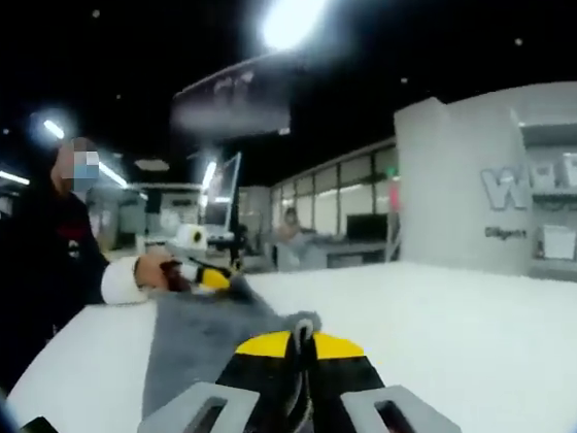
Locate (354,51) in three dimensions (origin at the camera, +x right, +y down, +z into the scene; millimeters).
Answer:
(686, -1808, 1776)

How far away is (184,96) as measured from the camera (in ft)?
2.63

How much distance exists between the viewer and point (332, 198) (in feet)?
16.32

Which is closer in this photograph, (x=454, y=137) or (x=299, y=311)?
(x=299, y=311)

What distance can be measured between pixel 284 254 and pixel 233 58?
241.0 centimetres

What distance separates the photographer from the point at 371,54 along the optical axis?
1765 mm

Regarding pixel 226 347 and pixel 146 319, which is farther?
pixel 146 319

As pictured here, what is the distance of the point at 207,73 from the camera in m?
2.10

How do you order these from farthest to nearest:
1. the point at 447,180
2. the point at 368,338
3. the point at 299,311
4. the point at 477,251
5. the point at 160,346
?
the point at 447,180, the point at 477,251, the point at 299,311, the point at 368,338, the point at 160,346

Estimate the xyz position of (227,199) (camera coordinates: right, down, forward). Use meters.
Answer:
(-0.188, -0.054, 0.654)

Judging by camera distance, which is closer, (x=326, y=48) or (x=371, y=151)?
(x=326, y=48)

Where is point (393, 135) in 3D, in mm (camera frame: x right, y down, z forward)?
(1837, -1476, 3390)

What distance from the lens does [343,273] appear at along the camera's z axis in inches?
28.81

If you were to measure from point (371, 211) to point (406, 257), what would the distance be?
1619mm

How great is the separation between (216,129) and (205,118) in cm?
9.5

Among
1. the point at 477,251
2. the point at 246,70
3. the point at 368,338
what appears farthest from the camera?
the point at 477,251

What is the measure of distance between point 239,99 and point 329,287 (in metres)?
0.67

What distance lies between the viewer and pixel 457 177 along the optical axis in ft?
6.46

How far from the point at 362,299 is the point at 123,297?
0.50 m

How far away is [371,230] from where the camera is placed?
136.66 inches

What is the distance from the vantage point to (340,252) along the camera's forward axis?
236.0cm

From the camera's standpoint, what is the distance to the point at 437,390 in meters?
0.12

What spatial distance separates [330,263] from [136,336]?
7.335 ft
